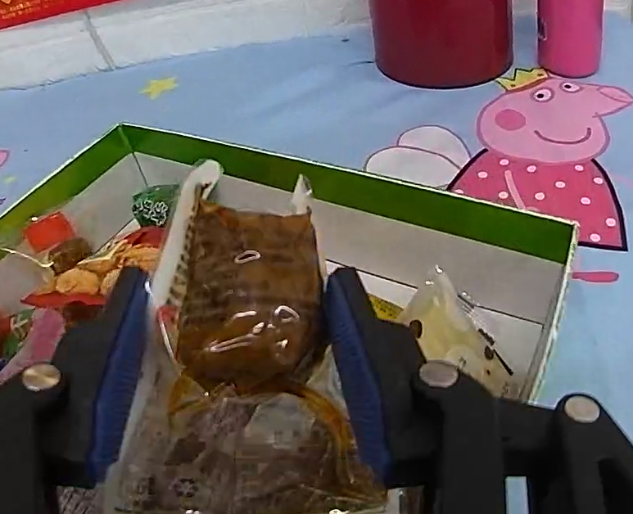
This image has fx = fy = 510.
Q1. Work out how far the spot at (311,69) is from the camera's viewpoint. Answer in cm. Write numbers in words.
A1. forty-seven centimetres

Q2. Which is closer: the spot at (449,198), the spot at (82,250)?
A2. the spot at (449,198)

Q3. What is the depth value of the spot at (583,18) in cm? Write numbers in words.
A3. thirty-four centimetres

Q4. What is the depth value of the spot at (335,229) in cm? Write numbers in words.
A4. twenty-six centimetres

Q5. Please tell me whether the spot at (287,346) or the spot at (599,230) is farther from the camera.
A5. the spot at (599,230)

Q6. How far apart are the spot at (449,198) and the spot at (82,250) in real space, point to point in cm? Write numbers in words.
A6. twenty centimetres

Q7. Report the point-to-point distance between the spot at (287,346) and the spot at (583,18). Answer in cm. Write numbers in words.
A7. thirty-nine centimetres

